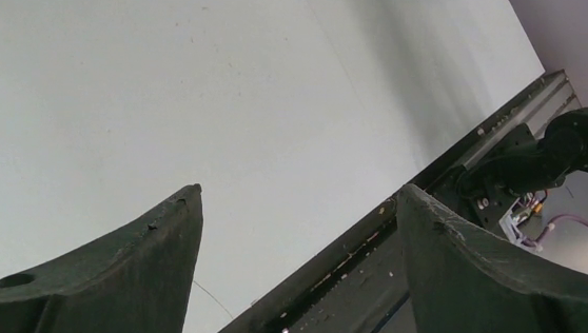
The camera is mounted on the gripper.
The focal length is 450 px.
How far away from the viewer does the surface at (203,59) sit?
Approximately 39.2 centimeters.
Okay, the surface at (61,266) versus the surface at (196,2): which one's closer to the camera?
The surface at (61,266).
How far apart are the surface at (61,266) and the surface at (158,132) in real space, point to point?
Approximately 28.1 centimeters.
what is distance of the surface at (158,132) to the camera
Approximately 35.7 centimeters.
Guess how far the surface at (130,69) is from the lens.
Approximately 35.5 centimeters.
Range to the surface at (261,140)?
Approximately 40.7 centimeters.
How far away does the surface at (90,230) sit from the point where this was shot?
Approximately 31.7 centimeters.
